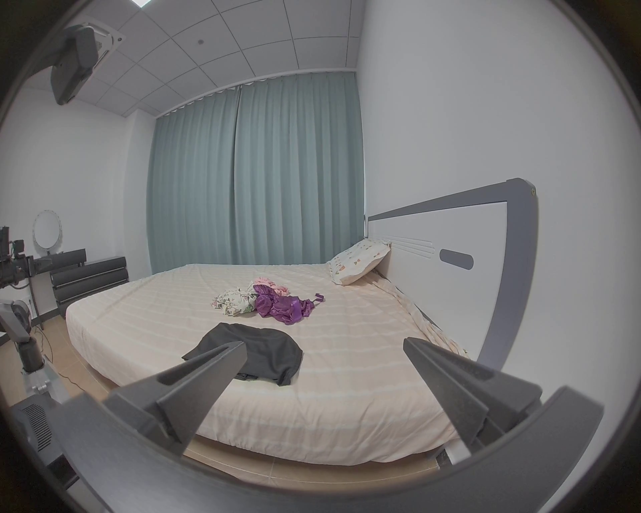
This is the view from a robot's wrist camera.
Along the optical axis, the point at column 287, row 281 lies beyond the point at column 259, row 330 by 63 cm.
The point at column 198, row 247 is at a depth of 208 cm.
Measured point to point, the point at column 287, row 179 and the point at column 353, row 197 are 80 cm apart.
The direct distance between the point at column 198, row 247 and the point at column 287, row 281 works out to 174 cm.
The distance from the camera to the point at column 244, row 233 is 202 cm.
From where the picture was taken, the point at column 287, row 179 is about 190 cm away.
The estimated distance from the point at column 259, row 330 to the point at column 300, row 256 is 151 cm.
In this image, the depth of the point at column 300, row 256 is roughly 204 cm.
